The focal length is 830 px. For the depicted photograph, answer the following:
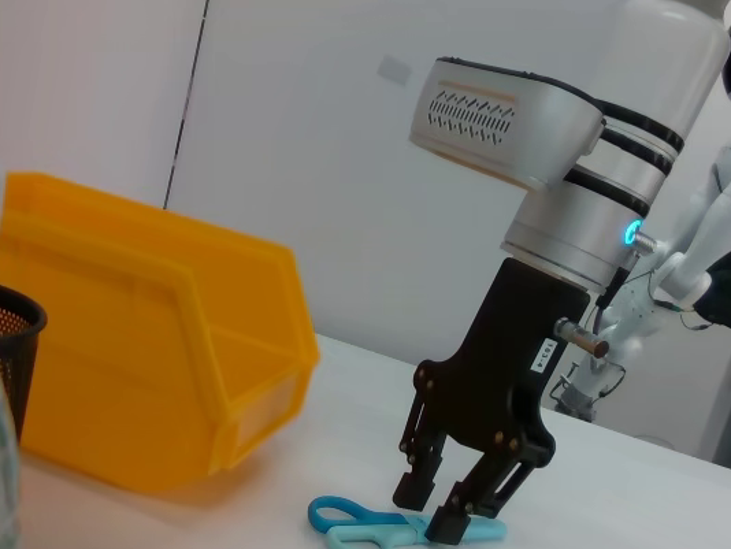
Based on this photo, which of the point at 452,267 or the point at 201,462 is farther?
the point at 452,267

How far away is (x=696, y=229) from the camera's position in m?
1.896

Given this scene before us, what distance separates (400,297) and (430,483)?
1.213 feet

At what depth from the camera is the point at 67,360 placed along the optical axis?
0.393 meters

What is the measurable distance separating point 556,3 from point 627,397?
163.2 centimetres

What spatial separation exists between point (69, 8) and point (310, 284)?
0.338m

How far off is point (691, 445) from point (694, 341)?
0.889ft

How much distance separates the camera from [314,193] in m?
0.810

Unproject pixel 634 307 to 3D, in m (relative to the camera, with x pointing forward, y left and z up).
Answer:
(1.761, -0.555, -0.069)

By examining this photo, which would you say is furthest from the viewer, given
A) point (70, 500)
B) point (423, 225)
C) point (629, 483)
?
point (423, 225)

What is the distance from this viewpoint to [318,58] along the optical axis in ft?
2.594

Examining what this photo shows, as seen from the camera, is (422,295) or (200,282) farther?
(422,295)

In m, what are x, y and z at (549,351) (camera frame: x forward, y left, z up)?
(0.413, -0.090, -0.038)

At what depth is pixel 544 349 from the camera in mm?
412

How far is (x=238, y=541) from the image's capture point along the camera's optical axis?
0.384 metres

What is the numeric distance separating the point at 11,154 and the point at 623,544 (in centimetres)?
47.8

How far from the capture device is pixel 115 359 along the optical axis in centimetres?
38.6

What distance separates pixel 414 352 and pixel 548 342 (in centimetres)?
40.5

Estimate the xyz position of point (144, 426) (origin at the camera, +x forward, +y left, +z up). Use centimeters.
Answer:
(38.9, 10.4, -7.2)

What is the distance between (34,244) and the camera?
38.4 centimetres

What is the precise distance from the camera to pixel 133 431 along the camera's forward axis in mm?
391

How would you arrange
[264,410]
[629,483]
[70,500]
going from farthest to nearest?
[629,483]
[264,410]
[70,500]
